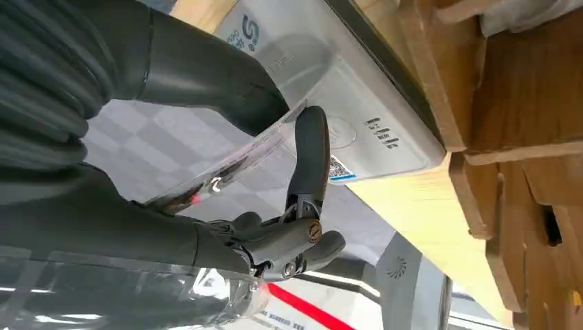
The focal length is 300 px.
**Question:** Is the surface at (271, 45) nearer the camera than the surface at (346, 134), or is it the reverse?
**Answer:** the surface at (271, 45)

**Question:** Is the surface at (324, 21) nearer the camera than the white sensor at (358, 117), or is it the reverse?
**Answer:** the surface at (324, 21)

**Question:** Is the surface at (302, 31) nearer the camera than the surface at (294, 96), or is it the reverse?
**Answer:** the surface at (302, 31)

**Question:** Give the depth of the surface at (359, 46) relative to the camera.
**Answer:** 11.2 centimeters

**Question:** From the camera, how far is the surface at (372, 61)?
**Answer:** 11.5 centimeters

